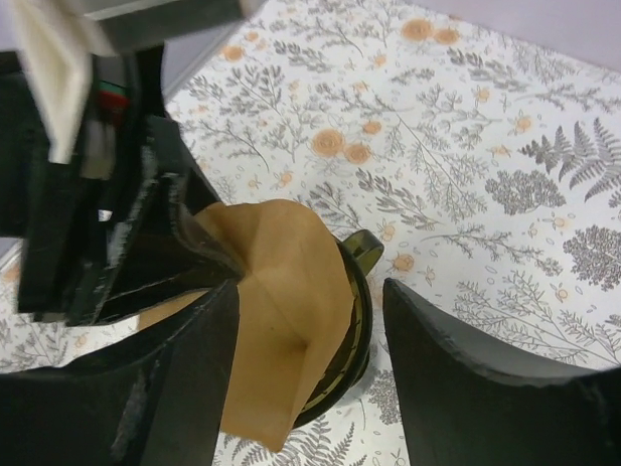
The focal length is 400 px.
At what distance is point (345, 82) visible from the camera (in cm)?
50.9

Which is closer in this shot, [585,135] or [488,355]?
[488,355]

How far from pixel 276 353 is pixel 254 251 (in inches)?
2.46

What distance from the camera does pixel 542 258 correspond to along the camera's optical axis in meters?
0.372

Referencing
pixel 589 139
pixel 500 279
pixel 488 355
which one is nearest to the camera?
pixel 488 355

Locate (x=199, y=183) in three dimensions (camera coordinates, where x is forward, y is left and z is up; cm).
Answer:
(20.0, 5.6, 2.5)

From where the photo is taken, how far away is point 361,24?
54.4 cm

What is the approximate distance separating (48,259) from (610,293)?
41.9 centimetres

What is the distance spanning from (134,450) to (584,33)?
21.63 inches

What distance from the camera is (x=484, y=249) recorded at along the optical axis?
1.270 ft

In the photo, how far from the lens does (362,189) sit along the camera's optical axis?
442 millimetres

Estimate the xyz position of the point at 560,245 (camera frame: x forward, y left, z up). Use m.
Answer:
(0.373, -0.239, -0.012)

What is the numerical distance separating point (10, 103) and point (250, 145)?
0.391m

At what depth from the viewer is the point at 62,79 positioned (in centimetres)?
9.7

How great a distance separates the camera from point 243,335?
219 millimetres

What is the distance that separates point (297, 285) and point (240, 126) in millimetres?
354

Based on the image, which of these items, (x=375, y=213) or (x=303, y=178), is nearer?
(x=375, y=213)

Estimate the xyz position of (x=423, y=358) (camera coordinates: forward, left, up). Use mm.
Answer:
(95, -28, -31)

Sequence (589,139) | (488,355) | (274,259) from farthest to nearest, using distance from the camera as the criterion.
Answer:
(589,139), (274,259), (488,355)

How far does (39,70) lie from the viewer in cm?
9.8

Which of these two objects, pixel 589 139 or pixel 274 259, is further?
pixel 589 139

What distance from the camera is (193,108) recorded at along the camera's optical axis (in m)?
0.548

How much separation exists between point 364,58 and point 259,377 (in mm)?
449
